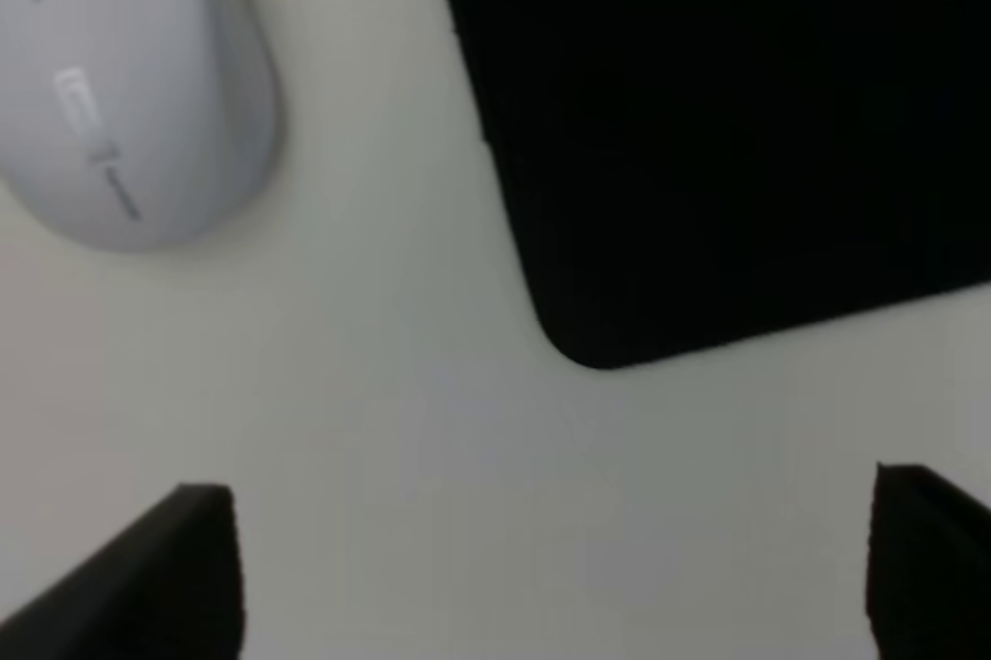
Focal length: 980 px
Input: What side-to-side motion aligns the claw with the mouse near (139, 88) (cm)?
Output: Left by 7.6 centimeters
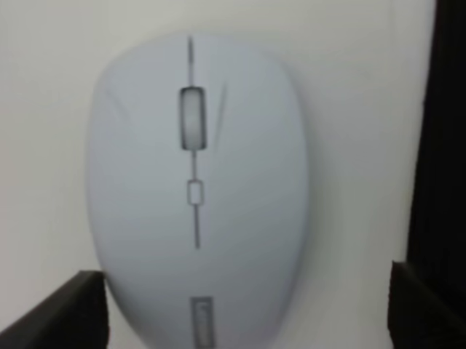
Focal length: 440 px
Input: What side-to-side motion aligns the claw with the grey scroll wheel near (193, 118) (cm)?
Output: Left by 1.4 centimeters
